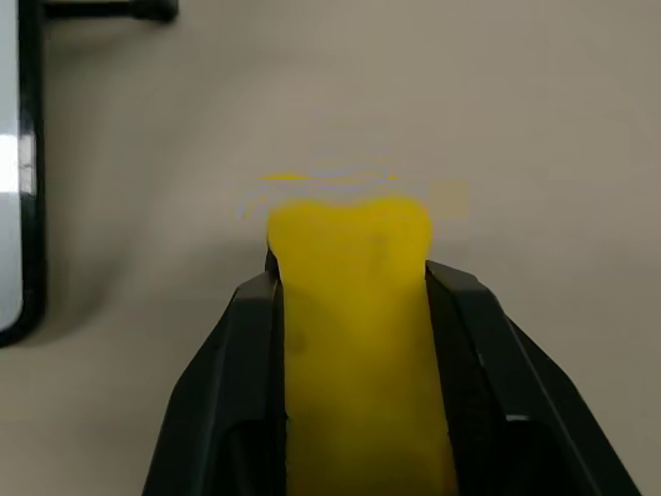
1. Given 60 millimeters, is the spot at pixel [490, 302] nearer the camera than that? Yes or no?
No.
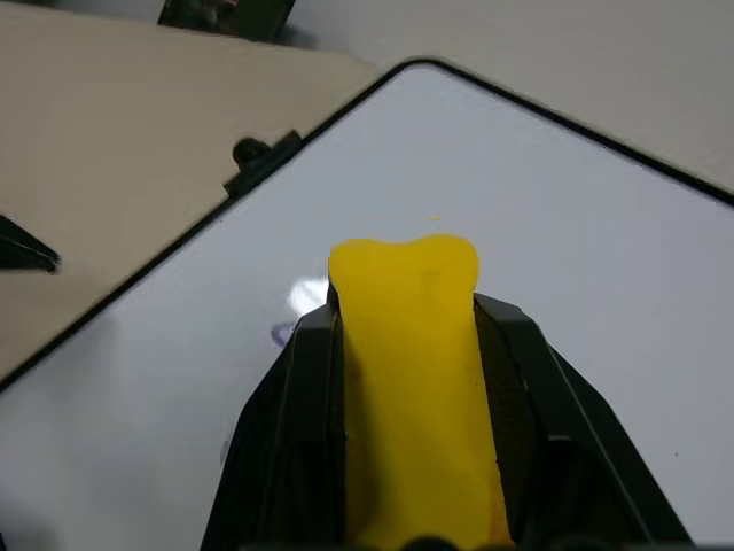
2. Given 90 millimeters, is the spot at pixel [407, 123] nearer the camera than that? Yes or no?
No.
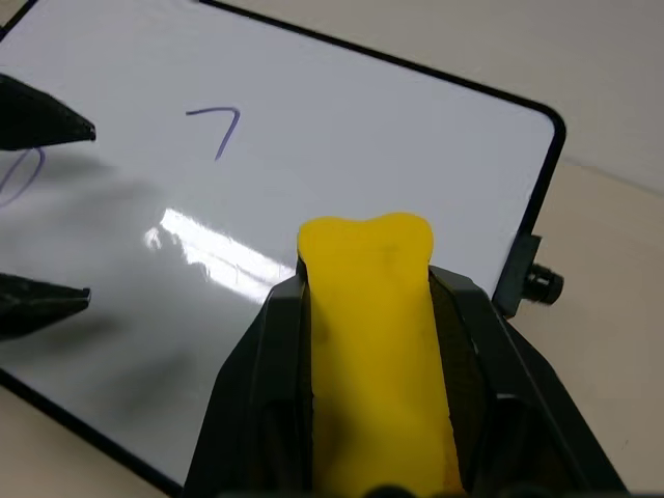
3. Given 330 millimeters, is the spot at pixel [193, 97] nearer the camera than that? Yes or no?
Yes.
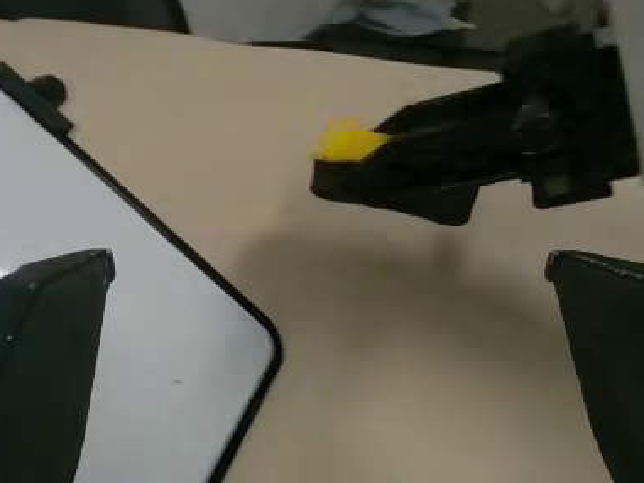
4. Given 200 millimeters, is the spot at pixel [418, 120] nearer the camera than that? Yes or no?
No.
